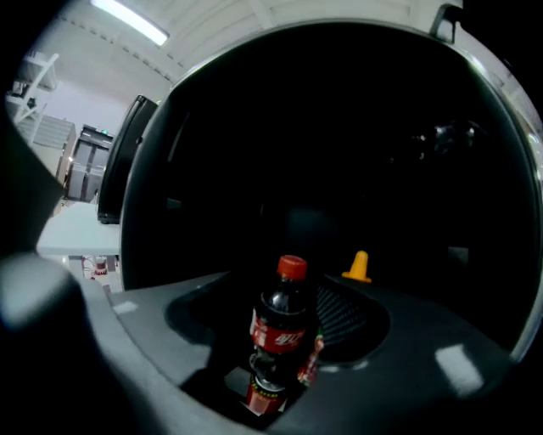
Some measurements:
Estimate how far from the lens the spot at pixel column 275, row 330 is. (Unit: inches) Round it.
The spot at pixel column 275, row 330 sits about 4 in away.
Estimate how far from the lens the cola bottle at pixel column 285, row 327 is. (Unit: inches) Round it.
The cola bottle at pixel column 285, row 327 sits about 4 in away.
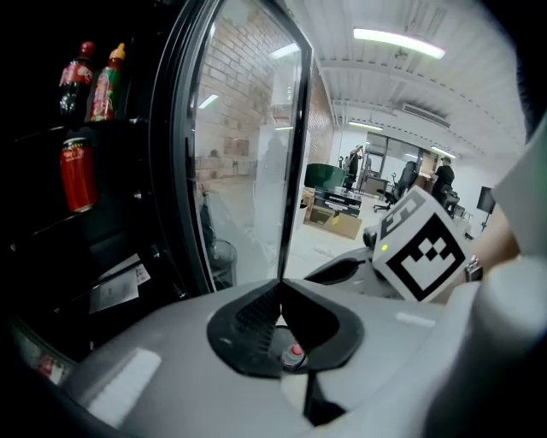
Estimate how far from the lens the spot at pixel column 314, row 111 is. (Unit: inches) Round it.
The spot at pixel column 314, row 111 sits about 69 in away.
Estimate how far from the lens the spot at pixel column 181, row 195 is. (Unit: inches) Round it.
The spot at pixel column 181, row 195 sits about 6 in away.
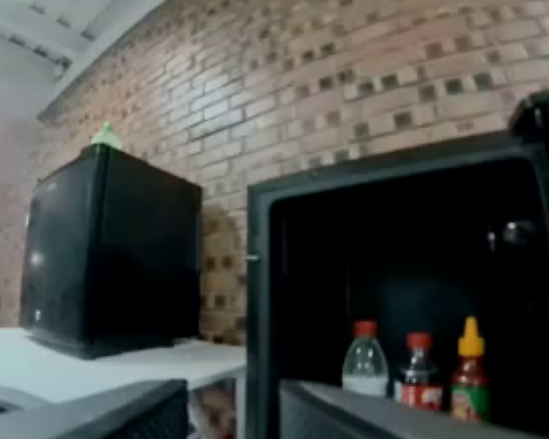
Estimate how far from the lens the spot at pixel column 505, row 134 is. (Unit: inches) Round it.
The spot at pixel column 505, row 134 sits about 11 in away.
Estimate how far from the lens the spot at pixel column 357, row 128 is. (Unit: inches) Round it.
The spot at pixel column 357, row 128 sits about 30 in away.
